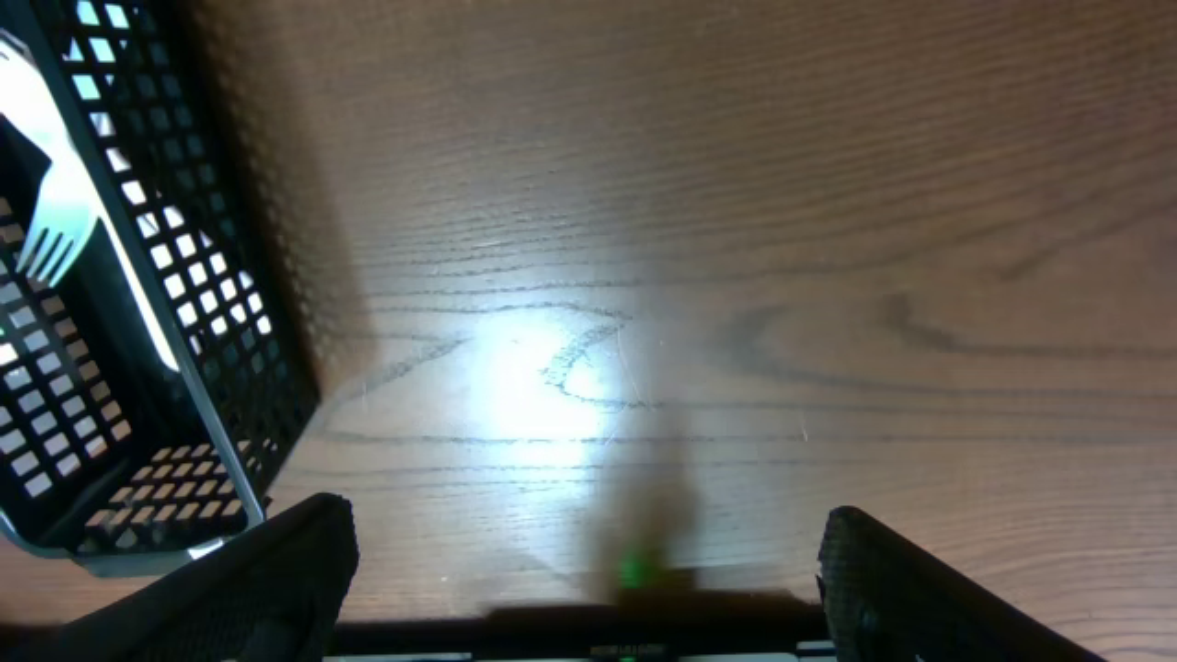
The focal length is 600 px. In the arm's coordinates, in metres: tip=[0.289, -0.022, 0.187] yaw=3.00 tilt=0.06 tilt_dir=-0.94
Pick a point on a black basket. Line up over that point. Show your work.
Black basket: pixel (144, 444)
Going straight down, the gripper lands at: (605, 242)
Error right in the image ≈ -0.252 m
Error up in the image ≈ -0.114 m
Image right, in the arm's axes = (cos(yaw), sin(yaw)) = (cos(3.00), sin(3.00)) = (-0.990, 0.141)
Image up, in the arm's axes = (-sin(yaw), cos(yaw)) = (-0.141, -0.990)
Move = error right * image right + error up * image up = -0.252 * (-0.990, 0.141) + (-0.114) * (-0.141, -0.990) = (0.266, 0.077) m
New position = tip + move = (0.289, -0.022) + (0.266, 0.077) = (0.555, 0.055) m
Distance to move = sqrt(0.266^2 + 0.077^2) = 0.277 m
Already lined up (within 0.02 m)? 0.277 >= 0.02, so no
